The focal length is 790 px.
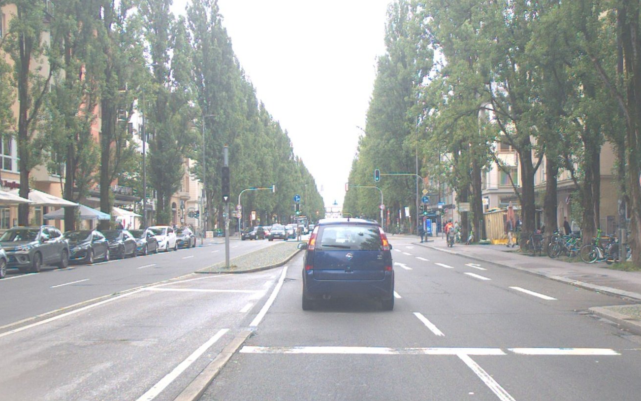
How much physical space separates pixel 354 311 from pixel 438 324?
2206 mm

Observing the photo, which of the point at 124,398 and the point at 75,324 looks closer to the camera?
the point at 124,398

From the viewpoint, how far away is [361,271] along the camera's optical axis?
13.5m

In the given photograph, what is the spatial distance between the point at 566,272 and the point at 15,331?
17.9m

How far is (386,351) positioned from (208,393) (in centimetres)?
298

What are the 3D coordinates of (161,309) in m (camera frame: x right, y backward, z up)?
(-2.84, -14.29, -1.86)

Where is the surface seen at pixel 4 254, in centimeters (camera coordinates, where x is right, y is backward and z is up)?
(-1021, -2609, -167)

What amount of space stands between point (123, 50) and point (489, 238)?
2842 centimetres

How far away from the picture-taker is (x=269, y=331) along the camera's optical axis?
1126cm

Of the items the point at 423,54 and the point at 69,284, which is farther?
the point at 423,54

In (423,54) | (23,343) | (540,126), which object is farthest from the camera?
(423,54)

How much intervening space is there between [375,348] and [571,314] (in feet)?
16.6

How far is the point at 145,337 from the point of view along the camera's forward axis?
1053 cm

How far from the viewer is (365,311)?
13.9m

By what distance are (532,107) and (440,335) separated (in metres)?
25.3

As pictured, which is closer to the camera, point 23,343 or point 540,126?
point 23,343

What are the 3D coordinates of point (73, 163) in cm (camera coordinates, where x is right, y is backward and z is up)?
(-1517, -4961, 215)

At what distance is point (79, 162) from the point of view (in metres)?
49.9

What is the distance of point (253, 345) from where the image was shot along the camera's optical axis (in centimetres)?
1008

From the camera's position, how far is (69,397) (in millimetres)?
6738

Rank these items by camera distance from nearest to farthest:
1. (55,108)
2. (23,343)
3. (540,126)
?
(23,343) → (540,126) → (55,108)

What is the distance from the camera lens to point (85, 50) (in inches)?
1972

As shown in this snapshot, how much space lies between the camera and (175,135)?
73.5 m
